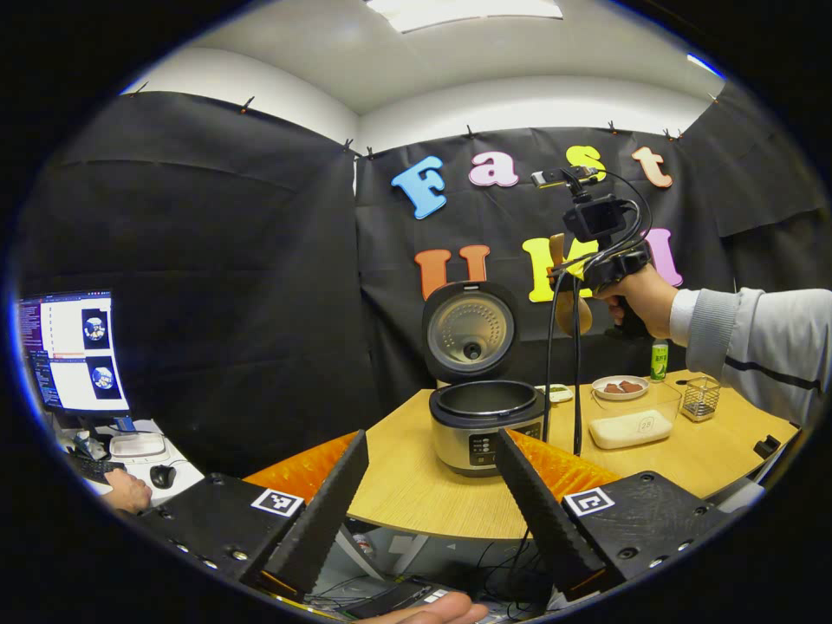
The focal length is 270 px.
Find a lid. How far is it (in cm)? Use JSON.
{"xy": [471, 328], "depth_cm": 59.9}
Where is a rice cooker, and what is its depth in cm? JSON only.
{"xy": [486, 404], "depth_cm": 48.7}
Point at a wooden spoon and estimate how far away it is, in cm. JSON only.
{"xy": [586, 323], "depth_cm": 36.6}
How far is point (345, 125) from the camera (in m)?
1.70
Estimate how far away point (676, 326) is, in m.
0.21
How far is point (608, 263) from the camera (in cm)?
26.4
